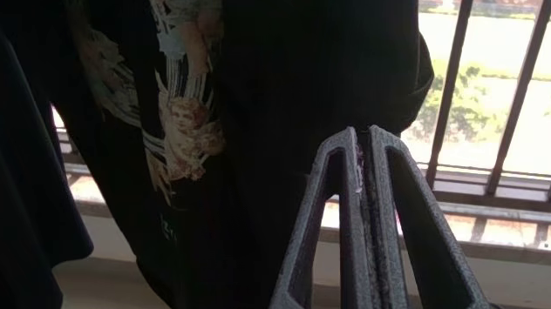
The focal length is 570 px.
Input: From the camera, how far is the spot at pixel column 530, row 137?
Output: It's about 113.8 centimetres away.
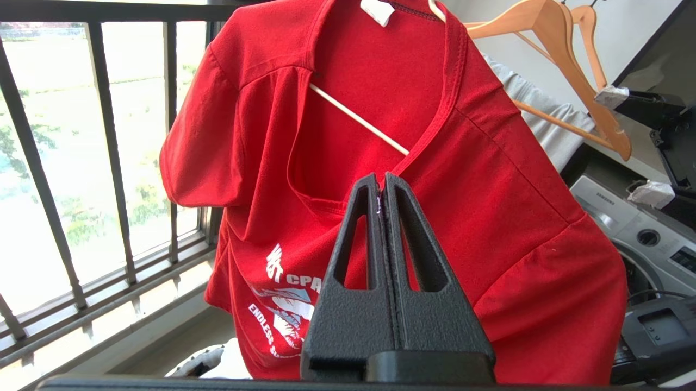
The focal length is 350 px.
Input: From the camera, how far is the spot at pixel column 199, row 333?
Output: It's about 136.3 centimetres away.
